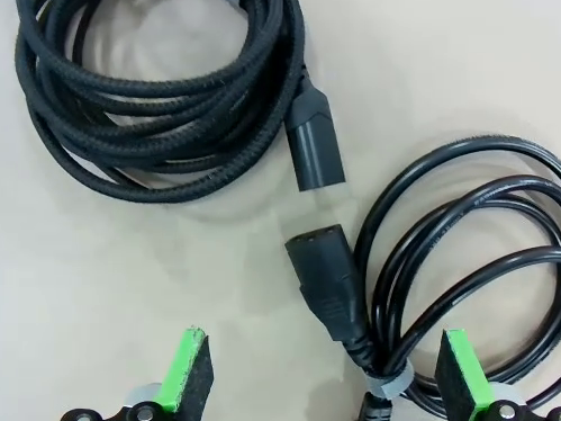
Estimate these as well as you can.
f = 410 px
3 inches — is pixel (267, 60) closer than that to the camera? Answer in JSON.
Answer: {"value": false}
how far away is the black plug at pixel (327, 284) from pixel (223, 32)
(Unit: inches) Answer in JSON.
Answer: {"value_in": 4.1}
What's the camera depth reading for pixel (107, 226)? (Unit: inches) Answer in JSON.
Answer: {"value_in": 6.4}
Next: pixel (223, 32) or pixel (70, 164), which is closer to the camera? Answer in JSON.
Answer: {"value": "pixel (70, 164)"}
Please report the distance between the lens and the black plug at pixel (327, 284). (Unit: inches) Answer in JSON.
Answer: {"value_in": 6.0}
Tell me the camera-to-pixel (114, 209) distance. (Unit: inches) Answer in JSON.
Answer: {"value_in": 6.4}
